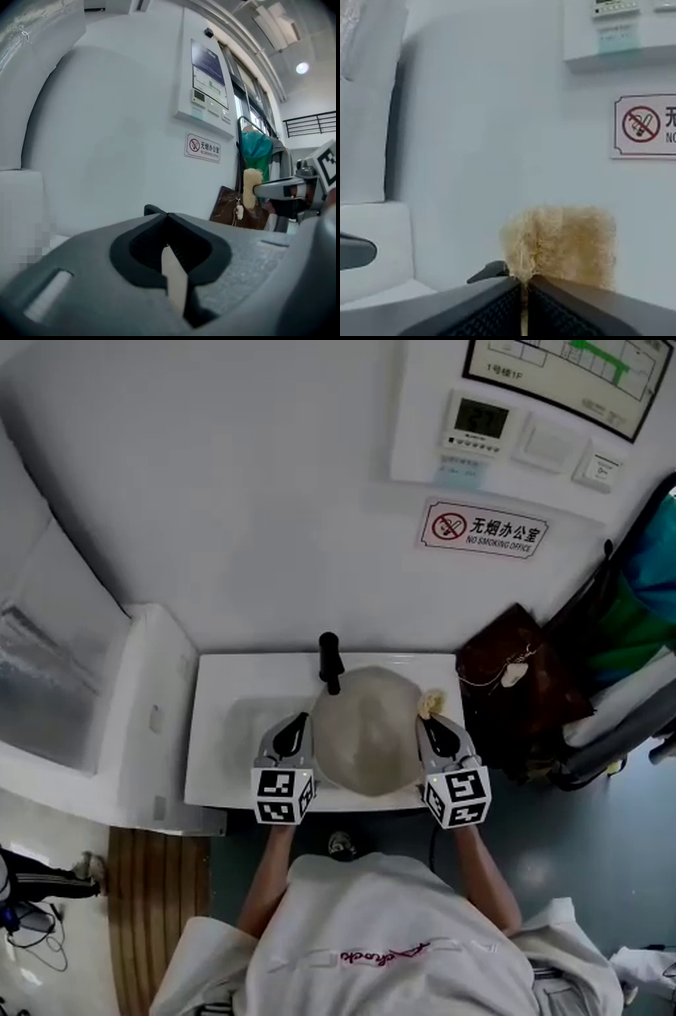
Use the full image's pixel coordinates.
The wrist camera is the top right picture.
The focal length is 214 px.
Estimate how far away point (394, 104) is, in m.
0.699
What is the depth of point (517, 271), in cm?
10.9
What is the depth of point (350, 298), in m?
0.411
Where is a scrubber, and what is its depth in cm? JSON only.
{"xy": [559, 241], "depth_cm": 11.6}
